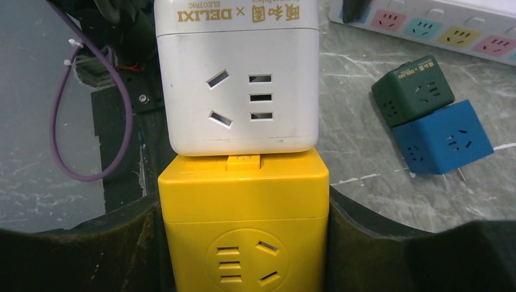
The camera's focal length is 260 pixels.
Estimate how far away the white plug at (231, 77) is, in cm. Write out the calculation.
Real size: about 5.5 cm
Edges: (162, 77), (318, 77)
Apparent size = 318 - 162 = 156 px
Depth = focal length * real size / apparent size = 260 * 5.5 / 156 = 9.2 cm
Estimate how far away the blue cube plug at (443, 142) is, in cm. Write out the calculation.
Real size: about 5.8 cm
Edges: (432, 113), (454, 169)
Apparent size = sqrt((454 - 432)^2 + (169 - 113)^2) = 60 px
Depth = focal length * real size / apparent size = 260 * 5.8 / 60 = 25.1 cm
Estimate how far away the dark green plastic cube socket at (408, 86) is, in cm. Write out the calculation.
Real size: about 5.7 cm
Edges: (399, 67), (423, 116)
Apparent size = sqrt((423 - 399)^2 + (116 - 67)^2) = 55 px
Depth = focal length * real size / apparent size = 260 * 5.7 / 55 = 26.9 cm
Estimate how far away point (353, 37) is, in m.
0.358
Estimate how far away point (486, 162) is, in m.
0.310
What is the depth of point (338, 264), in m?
0.087
